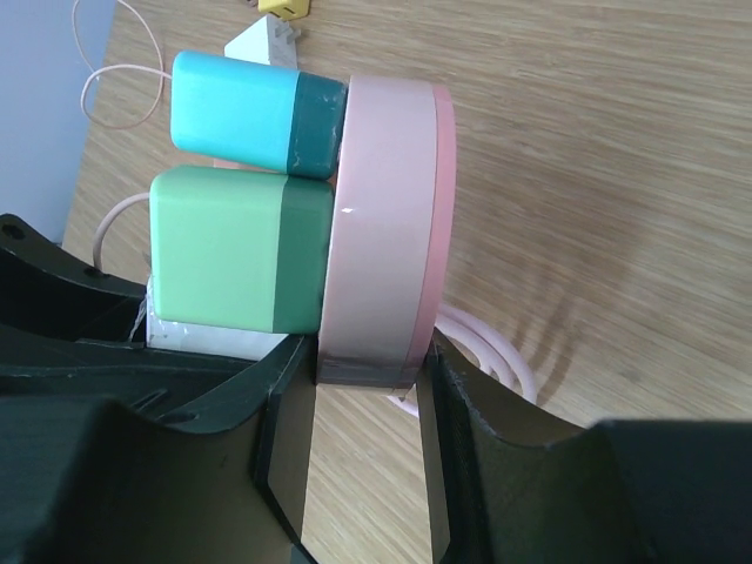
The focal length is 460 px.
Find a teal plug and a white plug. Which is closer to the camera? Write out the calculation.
Teal plug: at (239, 235), depth ~ 11.3 cm
White plug: at (267, 41), depth ~ 35.9 cm
Depths: 11.3 < 35.9
Closer: teal plug
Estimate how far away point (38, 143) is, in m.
0.646
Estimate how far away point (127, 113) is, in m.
0.562
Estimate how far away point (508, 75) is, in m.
0.274
